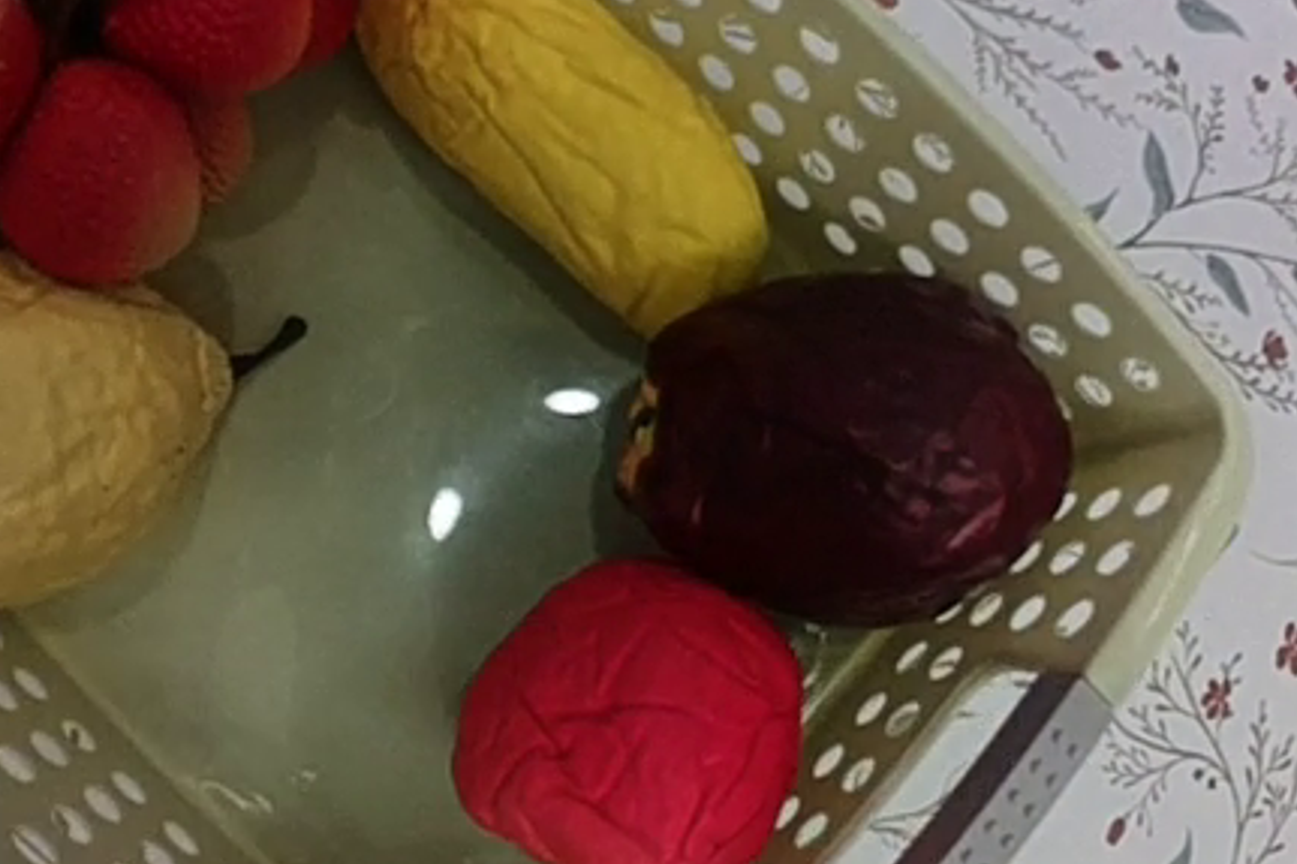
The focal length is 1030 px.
The distance from the camera to the dark maroon fruit seen at (x=853, y=444) is 17.3cm.
The dark maroon fruit seen at (x=853, y=444) is roughly 8.3cm across.
